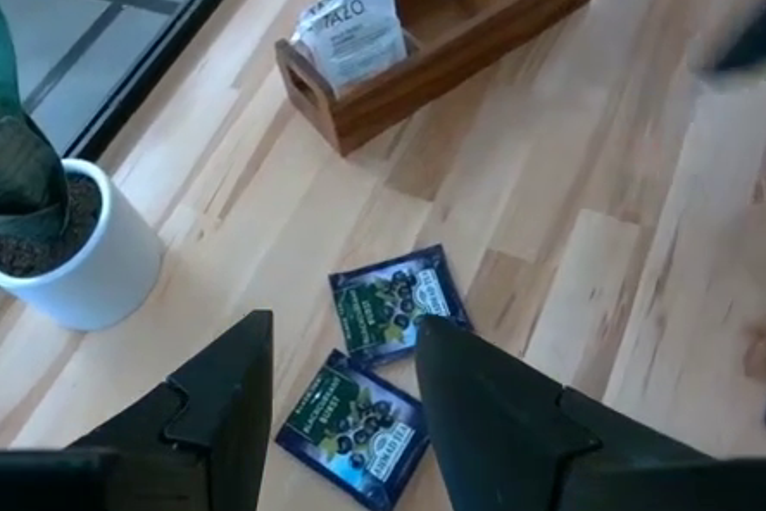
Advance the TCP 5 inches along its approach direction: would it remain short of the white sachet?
Yes.
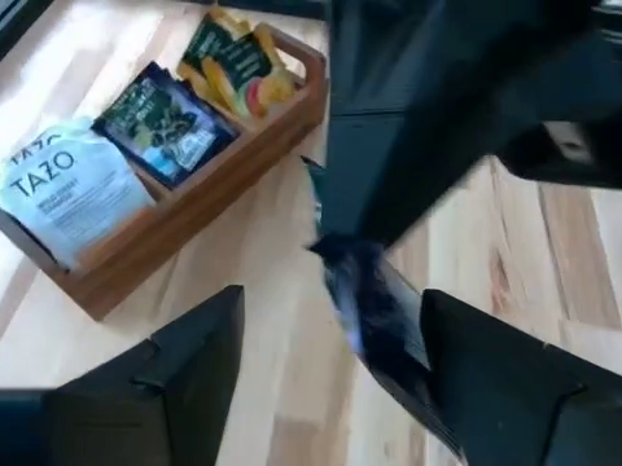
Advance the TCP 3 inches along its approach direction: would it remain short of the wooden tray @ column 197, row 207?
Yes.
